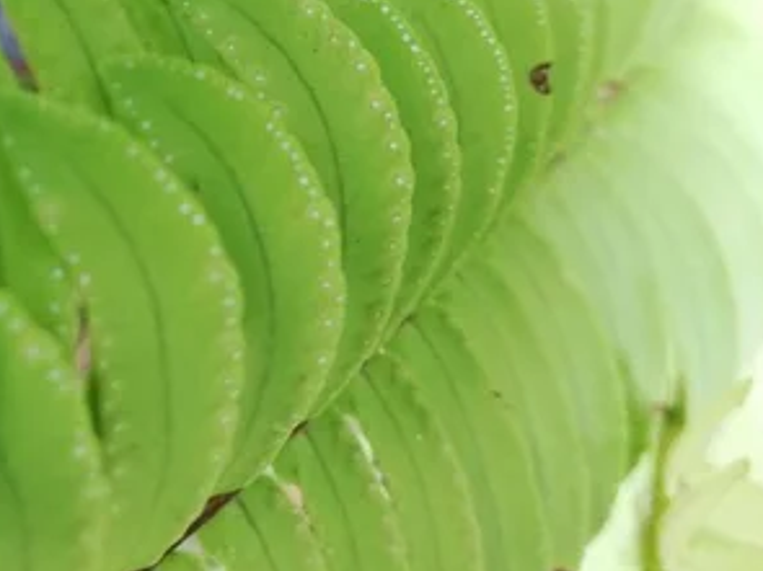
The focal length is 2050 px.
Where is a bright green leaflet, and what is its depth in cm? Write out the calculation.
Pixel: (138, 313)
Edge pixels: (81, 112), (190, 520)
Apparent size = √((190 − 81)² + (520 − 112)²) = 422 px
Real size ≈ 3.0 cm
Depth = focal length × real size ÷ apparent size = 2050 × 3.0 ÷ 422 = 14.6 cm
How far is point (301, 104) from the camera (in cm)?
16.3
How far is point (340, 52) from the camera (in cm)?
16.2
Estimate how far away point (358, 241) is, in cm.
16.6
